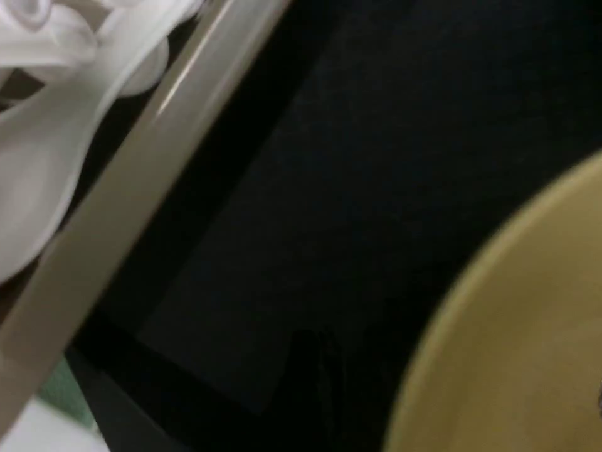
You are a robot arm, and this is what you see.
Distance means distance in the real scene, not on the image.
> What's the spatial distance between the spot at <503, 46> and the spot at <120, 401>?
Around 19.2 centimetres.
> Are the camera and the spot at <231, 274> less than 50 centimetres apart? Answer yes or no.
Yes.
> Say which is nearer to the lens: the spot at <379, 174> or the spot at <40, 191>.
The spot at <40, 191>.
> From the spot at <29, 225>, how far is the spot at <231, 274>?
Around 8.2 centimetres.
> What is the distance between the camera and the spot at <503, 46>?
Around 22.1 centimetres.
